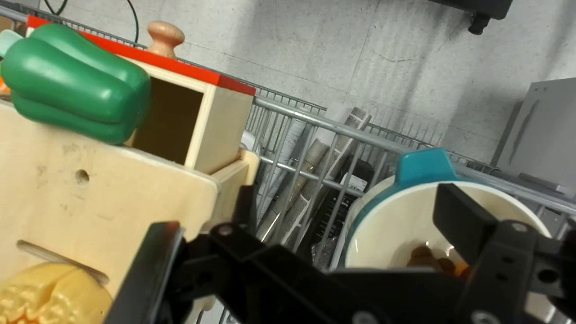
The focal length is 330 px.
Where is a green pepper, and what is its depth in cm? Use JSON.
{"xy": [78, 88], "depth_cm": 14.7}
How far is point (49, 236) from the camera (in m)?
0.182
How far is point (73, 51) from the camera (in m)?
0.151
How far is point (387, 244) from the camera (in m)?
0.241
